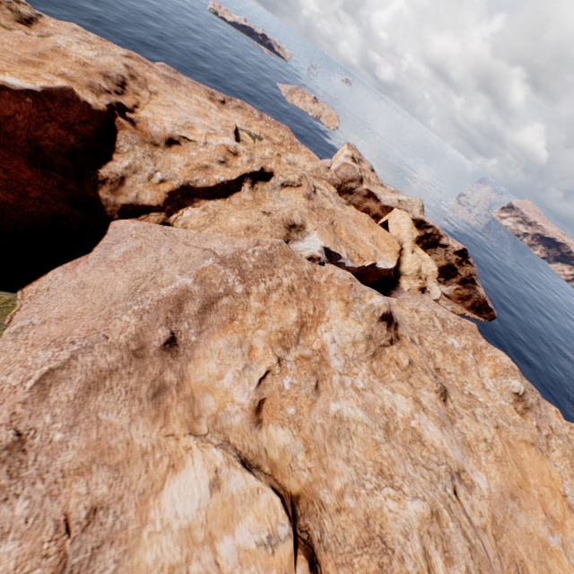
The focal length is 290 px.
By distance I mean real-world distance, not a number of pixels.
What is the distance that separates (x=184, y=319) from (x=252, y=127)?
4729 centimetres

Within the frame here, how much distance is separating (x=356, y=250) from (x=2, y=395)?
3494 centimetres

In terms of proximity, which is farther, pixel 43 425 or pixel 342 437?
pixel 342 437

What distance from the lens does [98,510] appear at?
1009 centimetres

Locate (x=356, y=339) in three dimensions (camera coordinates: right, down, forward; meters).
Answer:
(5.96, 4.50, 24.59)

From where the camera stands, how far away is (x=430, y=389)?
82.6ft

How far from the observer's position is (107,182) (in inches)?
898

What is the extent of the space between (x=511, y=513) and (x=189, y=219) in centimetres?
3425

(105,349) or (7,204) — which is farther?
(7,204)

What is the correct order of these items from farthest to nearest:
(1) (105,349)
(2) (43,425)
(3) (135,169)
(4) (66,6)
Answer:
(4) (66,6), (3) (135,169), (1) (105,349), (2) (43,425)

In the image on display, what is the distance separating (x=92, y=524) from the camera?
980cm

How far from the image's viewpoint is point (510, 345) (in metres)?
66.1

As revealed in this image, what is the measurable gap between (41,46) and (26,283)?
936 inches

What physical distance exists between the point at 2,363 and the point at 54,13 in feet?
274

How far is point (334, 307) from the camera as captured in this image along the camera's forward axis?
25891 mm

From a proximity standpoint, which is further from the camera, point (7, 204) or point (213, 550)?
point (7, 204)

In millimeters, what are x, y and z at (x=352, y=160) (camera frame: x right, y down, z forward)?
(13863, -26865, 61188)

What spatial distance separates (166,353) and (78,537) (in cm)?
762

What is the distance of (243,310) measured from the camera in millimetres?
19641

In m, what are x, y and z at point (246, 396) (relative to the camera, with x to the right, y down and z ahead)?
(-2.37, 6.39, 16.69)

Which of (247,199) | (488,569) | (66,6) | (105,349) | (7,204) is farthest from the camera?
(66,6)

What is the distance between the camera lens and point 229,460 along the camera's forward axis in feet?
44.5

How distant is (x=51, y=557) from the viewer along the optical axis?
350 inches
